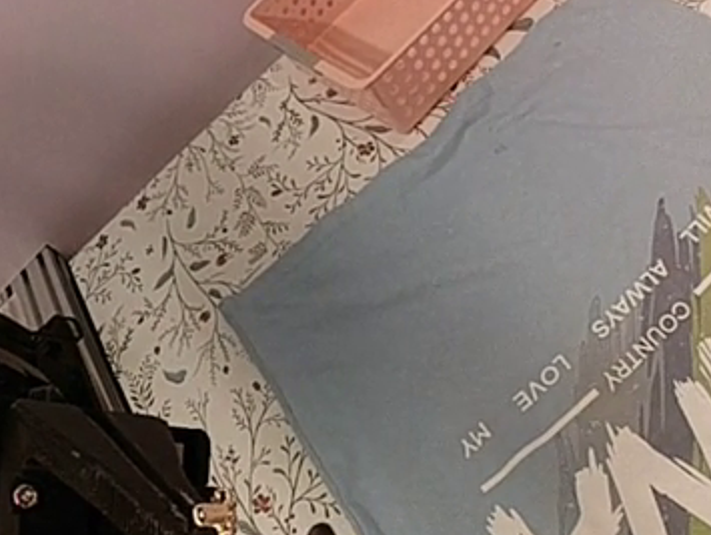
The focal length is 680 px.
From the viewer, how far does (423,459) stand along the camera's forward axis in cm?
44.8

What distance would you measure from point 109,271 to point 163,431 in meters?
0.556

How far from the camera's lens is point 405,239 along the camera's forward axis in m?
0.537

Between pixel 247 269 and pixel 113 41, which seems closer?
pixel 247 269

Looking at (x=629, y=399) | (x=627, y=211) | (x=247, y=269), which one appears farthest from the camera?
(x=247, y=269)

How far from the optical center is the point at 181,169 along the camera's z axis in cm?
70.9

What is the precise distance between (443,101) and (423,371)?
0.244m

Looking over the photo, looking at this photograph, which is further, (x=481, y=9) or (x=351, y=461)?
(x=481, y=9)

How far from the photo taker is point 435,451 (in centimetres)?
44.8

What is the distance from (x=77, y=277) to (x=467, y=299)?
43.9 centimetres

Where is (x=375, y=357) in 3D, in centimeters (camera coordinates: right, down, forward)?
(1.5, 6.6, 50.1)

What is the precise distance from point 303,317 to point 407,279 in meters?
0.091

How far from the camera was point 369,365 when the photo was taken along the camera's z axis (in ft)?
1.639

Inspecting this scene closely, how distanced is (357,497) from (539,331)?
0.545ft

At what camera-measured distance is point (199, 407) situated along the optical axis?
1.804 ft

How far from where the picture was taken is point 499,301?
47.8 centimetres

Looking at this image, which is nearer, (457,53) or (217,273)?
(457,53)

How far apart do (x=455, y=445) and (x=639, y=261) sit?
17.4 centimetres

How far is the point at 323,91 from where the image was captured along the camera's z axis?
2.179 ft

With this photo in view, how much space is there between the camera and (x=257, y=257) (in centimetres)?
60.1

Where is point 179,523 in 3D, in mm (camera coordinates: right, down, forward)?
(-32, 49, 121)

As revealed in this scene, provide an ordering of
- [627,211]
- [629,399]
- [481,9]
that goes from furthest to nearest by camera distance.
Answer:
[481,9]
[627,211]
[629,399]

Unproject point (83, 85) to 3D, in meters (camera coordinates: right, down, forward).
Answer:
(-0.287, -0.192, 0.665)
